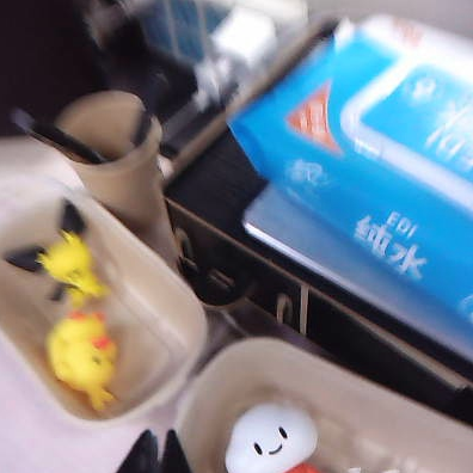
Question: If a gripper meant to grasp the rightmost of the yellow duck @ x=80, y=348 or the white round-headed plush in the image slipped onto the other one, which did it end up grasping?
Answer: the yellow duck

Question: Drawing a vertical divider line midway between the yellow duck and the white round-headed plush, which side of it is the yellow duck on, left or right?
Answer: left

